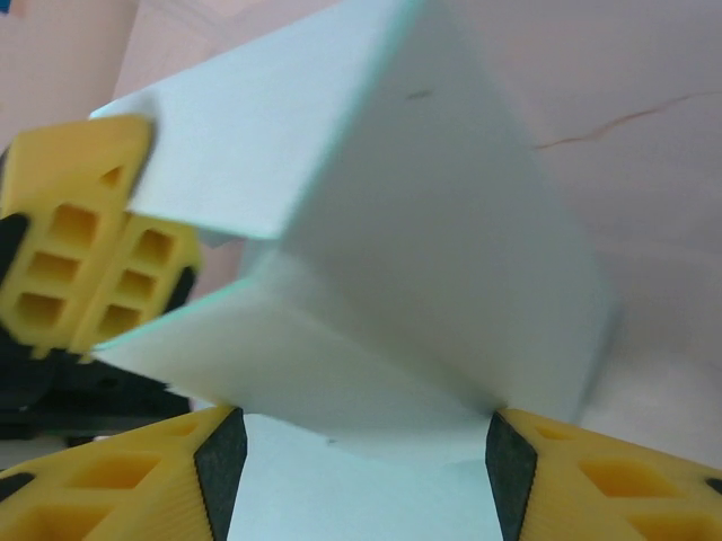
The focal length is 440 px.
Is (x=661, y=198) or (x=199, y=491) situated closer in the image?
(x=199, y=491)

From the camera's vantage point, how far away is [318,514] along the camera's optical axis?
17.9 cm

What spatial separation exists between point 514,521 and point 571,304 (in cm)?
4.7

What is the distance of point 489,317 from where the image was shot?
0.079 m

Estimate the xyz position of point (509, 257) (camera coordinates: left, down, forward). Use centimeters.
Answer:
(-2.7, -0.2, 7.9)

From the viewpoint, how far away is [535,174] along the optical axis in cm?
7.8

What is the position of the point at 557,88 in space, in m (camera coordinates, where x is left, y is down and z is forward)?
(-0.065, -0.059, 0.143)

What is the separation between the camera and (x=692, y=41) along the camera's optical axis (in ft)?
0.386

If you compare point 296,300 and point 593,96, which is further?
point 593,96

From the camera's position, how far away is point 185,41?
1.419 feet

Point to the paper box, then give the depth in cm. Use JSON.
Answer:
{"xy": [451, 225], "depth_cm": 6.5}

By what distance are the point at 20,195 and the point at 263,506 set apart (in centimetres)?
16.9

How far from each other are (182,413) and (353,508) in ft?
0.241

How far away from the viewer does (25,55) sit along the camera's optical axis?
0.596 metres

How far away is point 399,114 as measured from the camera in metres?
0.053

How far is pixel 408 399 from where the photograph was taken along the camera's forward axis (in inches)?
3.25

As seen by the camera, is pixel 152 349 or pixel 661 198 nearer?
pixel 152 349
